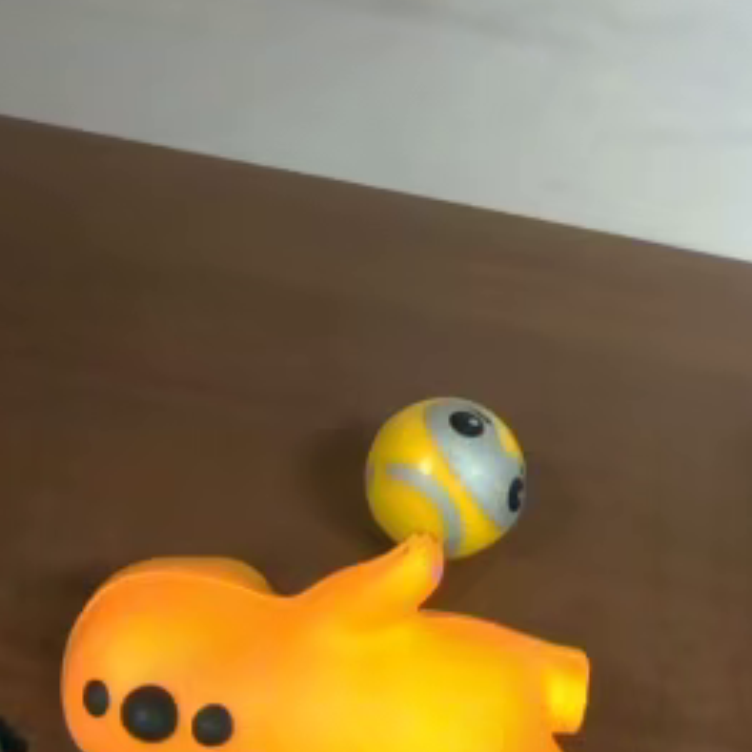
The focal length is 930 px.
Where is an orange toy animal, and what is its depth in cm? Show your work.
Location: (330, 707)
Edge pixels: (81, 747), (583, 707)
Apparent span = sqrt((583 - 81)^2 + (747 - 707)^2) = 504 px
True span ≈ 12.4 cm
Depth = focal length * true span / apparent span = 930 * 12.4 / 504 = 22.9 cm
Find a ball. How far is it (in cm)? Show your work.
Location: (444, 461)
Edge pixels: (367, 477), (524, 477)
Apparent span = 524 - 367 = 157 px
True span ≈ 5.4 cm
Depth = focal length * true span / apparent span = 930 * 5.4 / 157 = 32.0 cm
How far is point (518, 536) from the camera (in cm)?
35.8
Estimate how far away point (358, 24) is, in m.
0.569
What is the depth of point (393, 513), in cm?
31.7
